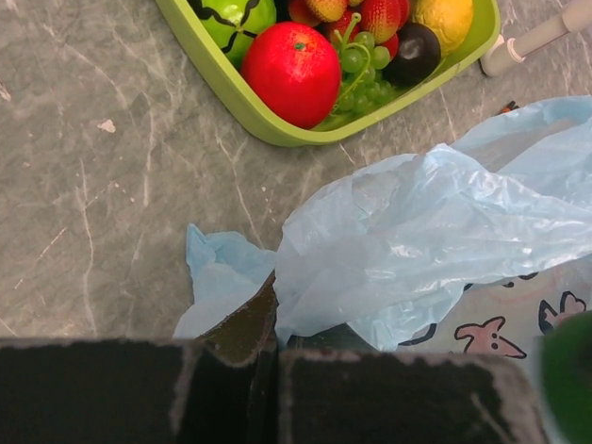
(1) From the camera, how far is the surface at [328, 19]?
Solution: 12.6 in
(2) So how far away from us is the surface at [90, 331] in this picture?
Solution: 11.6 in
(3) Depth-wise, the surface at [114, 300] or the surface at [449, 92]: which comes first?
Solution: the surface at [114, 300]
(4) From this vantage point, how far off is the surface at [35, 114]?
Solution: 12.1 in
